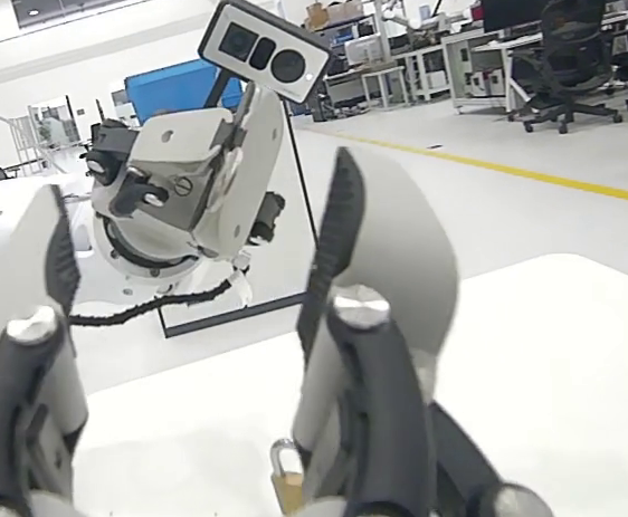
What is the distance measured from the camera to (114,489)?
44.8 centimetres

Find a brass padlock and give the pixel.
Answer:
(288, 475)

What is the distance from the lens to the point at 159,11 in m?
6.179

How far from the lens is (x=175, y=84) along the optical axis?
2184 mm

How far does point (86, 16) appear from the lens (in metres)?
5.961

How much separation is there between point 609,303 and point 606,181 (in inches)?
107.34

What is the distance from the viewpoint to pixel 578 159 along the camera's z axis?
3.452 meters

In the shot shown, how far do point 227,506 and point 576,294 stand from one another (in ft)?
1.273

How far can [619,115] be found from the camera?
4.088m

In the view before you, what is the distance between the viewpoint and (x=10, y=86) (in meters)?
5.873

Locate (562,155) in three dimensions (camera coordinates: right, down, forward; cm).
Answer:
(148.0, -64.5, 361.7)

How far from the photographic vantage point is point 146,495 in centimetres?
43.7

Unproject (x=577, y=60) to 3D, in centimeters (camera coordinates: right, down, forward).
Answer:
(185.1, -141.9, 415.8)
